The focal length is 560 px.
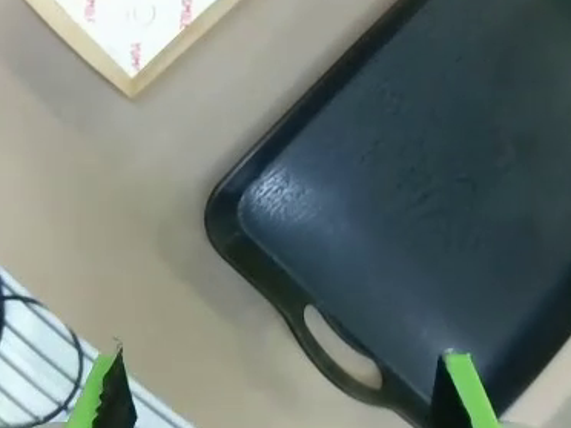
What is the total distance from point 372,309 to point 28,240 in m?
0.238

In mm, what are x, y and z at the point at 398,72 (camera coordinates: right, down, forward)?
(77, -95, 364)

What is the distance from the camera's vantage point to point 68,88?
1.063 ft

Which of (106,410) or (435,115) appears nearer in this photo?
(106,410)

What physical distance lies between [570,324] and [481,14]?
254 millimetres

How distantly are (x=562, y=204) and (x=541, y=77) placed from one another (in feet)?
0.338

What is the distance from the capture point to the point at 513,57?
38.3 cm

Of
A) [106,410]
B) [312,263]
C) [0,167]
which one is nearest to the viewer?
[106,410]

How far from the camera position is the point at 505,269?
0.406 m

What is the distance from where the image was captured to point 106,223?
342mm

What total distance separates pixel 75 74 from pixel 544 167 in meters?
0.345

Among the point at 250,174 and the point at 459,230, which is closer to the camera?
the point at 250,174

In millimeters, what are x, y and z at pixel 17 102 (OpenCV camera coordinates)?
(-168, -71, 318)

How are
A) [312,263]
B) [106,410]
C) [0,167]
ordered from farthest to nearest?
[312,263], [0,167], [106,410]

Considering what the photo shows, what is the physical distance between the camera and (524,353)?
0.416 meters

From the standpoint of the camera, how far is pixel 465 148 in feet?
1.257

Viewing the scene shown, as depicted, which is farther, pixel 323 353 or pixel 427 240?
pixel 427 240

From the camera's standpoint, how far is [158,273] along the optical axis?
0.354m

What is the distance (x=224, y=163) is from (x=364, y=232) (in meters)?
0.105

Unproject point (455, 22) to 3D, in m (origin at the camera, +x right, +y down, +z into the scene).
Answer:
(0.121, -0.136, 0.368)

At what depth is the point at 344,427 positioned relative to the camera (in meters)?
0.402

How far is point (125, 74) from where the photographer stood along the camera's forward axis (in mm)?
330

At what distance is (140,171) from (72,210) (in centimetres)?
5.1
